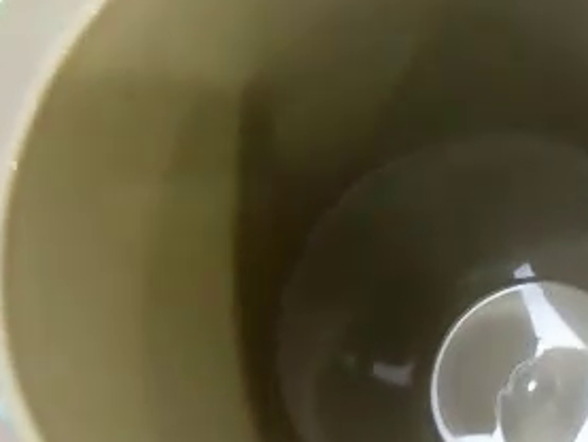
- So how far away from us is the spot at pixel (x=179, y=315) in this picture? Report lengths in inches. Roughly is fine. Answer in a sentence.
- In this image, the depth of the spot at pixel (x=179, y=315) is roughly 5 inches.
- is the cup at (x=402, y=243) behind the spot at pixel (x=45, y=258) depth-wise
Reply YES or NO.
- YES.
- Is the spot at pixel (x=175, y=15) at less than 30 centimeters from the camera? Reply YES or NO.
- YES.
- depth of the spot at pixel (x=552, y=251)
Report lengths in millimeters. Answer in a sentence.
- The distance from the camera to the spot at pixel (x=552, y=251) is 147 millimeters.
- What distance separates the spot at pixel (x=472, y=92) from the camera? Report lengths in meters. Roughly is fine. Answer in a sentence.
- The camera is separated from the spot at pixel (x=472, y=92) by 0.13 meters.
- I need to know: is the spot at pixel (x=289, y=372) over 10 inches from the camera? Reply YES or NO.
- NO.
